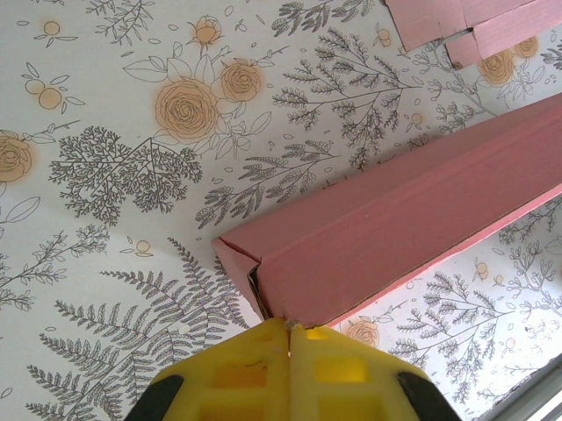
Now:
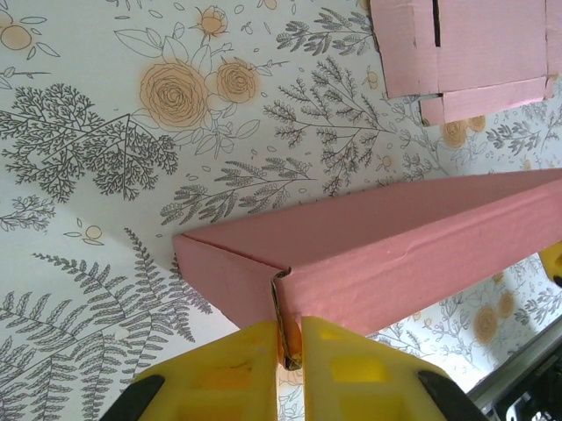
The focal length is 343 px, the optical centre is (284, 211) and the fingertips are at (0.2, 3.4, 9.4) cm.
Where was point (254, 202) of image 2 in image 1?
[281, 191]
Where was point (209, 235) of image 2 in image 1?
[232, 232]
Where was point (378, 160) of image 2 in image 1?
[406, 119]
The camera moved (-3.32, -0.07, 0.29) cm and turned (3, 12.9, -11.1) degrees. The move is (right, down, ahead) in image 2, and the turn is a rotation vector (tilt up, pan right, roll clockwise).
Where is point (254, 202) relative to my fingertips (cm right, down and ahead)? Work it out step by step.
Same point in image 1: (281, 191)
Lens distortion: small
With the camera's turn undone = (281, 191) rotated by (-3, -12.9, 11.1) degrees = (205, 201)
Parallax in x = 205 - 254 = -49 px
Pixels from centre = 205 - 284 = -79 px
Depth = (focal length × move right - pixels from centre × move ahead) / parallax = (343 × (-3.32) - (-79) × 0.29) / (-49) = (-1138.76 - (-22.91)) / (-49) = -1115.85 / (-49) = 22.8 cm
Right of the camera = (x - centre x) × depth / focal length = (254 - 284) × 22.8 / 343 = -2.0 cm
Down from the camera = (y - centre y) × depth / focal length = (202 - 211) × 22.8 / 343 = -0.6 cm
From the fingertips = (right, down, depth) - fingertips = (-2.0, -0.6, 22.8) - (0.2, 3.4, 9.4) = (-2.2, -4.0, 13.4) cm
Would closing now pinch that exact spot? no
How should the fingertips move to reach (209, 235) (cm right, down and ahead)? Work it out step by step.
Same point in image 1: (232, 232)
Lens distortion: small
With the camera's turn undone = (232, 232) rotated by (-3, -12.9, 11.1) degrees = (144, 233)
Parallax in x = 144 - 209 = -65 px
Pixels from centre = 144 - 284 = -140 px
Depth = (focal length × move right - pixels from centre × move ahead) / parallax = (343 × (-3.32) - (-140) × 0.29) / (-65) = (-1138.76 - (-40.6)) / (-65) = -1098.16 / (-65) = 16.9 cm
Right of the camera = (x - centre x) × depth / focal length = (209 - 284) × 16.9 / 343 = -3.7 cm
Down from the camera = (y - centre y) × depth / focal length = (235 - 211) × 16.9 / 343 = 1.2 cm
From the fingertips = (right, down, depth) - fingertips = (-3.7, 1.2, 16.9) - (0.2, 3.4, 9.4) = (-3.9, -2.2, 7.5) cm
Would closing now pinch that exact spot? no
